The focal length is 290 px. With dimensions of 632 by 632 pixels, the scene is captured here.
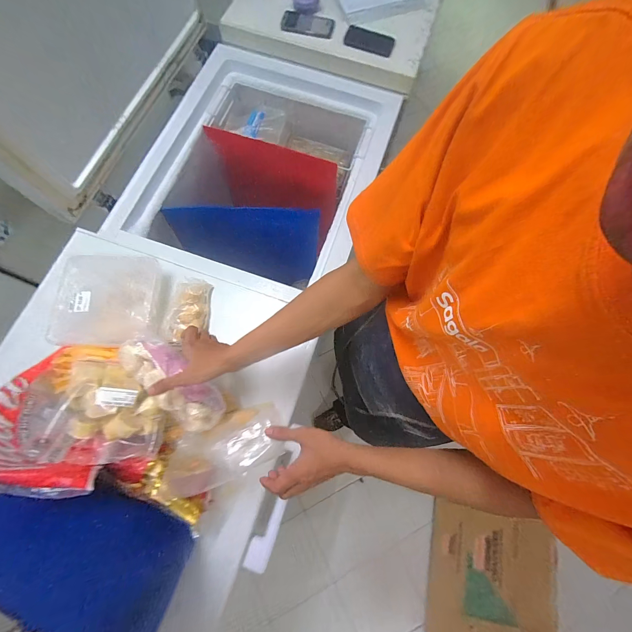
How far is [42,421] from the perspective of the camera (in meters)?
0.502

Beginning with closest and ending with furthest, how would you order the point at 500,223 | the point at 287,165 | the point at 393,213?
the point at 500,223 < the point at 393,213 < the point at 287,165

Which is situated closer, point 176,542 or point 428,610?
point 176,542

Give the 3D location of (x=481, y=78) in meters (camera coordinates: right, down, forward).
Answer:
(0.124, -0.178, 0.216)

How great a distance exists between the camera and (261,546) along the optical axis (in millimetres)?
587

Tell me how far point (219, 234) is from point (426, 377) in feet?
2.627

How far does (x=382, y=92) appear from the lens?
95.6 centimetres

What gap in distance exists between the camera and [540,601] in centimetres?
133.1

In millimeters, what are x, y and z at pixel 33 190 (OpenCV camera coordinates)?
(-644, -285, 656)

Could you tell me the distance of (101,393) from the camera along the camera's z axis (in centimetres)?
50.9

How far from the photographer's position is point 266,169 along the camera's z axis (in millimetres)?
1019

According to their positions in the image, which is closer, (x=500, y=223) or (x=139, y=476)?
(x=500, y=223)

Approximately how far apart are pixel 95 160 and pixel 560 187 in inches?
38.17

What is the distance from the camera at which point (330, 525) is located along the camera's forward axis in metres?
1.433

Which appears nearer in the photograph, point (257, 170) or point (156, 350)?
point (156, 350)

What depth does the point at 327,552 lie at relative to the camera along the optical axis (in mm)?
1366

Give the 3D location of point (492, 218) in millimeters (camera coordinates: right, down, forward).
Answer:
(139, -77, 227)

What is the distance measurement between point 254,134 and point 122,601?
1.241 meters

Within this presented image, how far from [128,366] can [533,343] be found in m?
0.597

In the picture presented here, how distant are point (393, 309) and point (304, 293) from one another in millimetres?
139

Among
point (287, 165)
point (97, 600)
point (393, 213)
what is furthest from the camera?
point (287, 165)

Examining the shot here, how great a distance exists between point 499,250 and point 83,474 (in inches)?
23.78

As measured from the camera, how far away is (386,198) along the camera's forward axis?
34.3 centimetres
